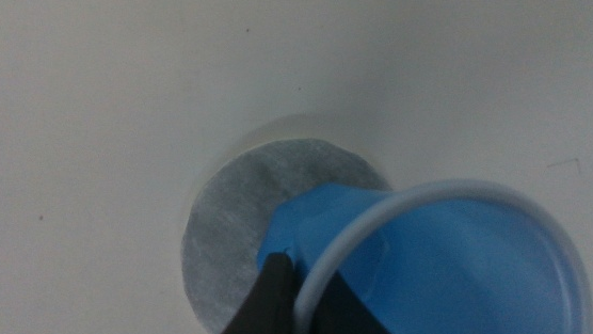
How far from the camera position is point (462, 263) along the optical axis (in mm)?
182

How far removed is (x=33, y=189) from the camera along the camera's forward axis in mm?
178

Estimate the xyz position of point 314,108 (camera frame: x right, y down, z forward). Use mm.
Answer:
(7, -23, 192)

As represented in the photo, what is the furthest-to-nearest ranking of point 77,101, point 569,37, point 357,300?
point 569,37 > point 77,101 > point 357,300

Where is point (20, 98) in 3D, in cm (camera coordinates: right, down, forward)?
(-10.1, -2.5, 17.6)

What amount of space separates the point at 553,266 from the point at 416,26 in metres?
0.117

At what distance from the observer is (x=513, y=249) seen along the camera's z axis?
195mm

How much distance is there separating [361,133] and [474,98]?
50mm

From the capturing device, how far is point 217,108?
0.613ft

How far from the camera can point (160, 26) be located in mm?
183

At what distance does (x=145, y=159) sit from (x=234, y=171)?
0.034 metres

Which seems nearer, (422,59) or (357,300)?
(357,300)

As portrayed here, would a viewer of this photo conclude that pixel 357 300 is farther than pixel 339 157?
No

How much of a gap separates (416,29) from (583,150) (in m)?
0.089

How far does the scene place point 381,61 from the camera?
19.5 centimetres

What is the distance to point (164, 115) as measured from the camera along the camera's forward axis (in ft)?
0.604

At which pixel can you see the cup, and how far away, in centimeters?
(443, 273), 18.1 centimeters

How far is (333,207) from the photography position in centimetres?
19.0
